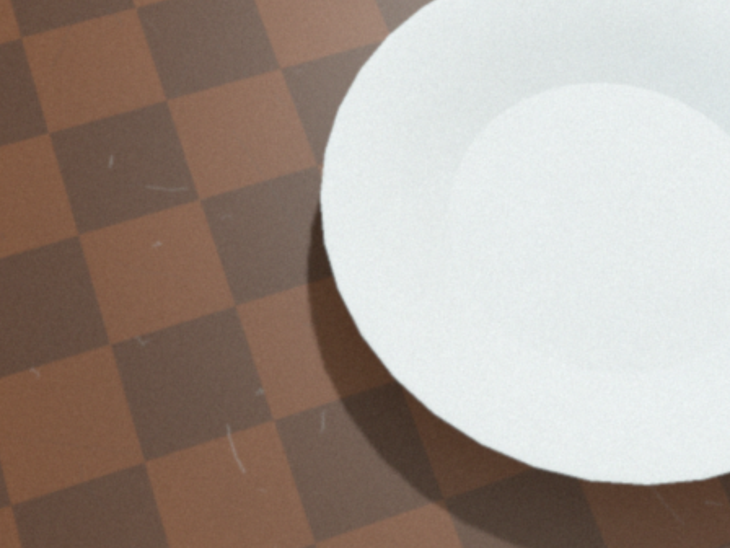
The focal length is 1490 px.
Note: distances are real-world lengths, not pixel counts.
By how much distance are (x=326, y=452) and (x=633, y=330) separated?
10.1 centimetres

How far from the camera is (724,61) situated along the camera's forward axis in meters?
0.488

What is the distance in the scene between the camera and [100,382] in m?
0.450

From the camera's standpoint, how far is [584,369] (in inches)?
17.66

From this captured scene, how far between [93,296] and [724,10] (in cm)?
22.5

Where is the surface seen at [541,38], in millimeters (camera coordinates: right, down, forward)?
(59, -78, 493)

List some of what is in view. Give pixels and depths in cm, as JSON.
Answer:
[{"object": "plate", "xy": [620, 219], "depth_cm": 47.1}]

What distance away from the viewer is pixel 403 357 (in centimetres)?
43.3

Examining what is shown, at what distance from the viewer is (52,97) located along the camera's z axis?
0.494 meters

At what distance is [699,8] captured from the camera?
49.1cm

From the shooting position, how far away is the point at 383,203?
0.463 meters

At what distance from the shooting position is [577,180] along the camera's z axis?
477 millimetres

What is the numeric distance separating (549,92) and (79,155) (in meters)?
0.156

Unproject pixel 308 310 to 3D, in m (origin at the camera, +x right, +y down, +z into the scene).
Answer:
(-0.017, 0.011, 0.461)

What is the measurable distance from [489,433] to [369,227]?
0.076 m
